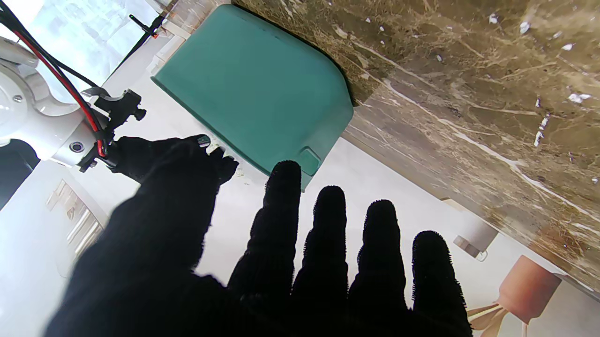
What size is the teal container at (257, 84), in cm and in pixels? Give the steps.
Actual size ≈ 23.6 cm
Opposite edges: (195, 31), (331, 147)
Size in the image = sqrt((331 - 195)^2 + (147 - 31)^2) = 179 px
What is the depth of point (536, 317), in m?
0.43
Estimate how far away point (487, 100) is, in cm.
18.6
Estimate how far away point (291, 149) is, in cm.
28.7
